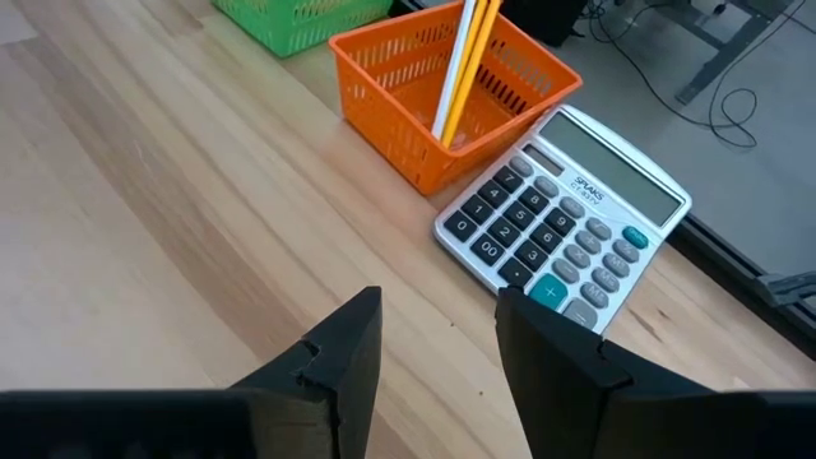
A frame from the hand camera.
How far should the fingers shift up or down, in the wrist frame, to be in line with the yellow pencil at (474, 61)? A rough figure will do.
up by 7 centimeters
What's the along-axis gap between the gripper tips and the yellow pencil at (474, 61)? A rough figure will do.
~23 centimeters
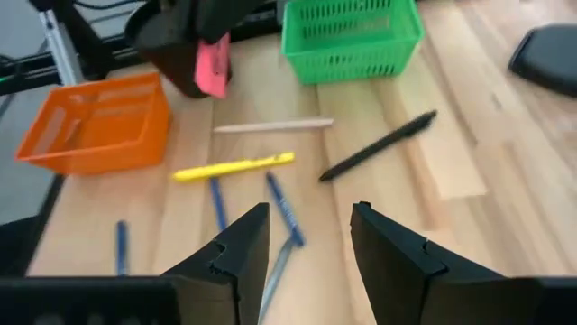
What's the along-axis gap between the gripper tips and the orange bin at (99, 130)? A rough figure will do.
~30 centimeters
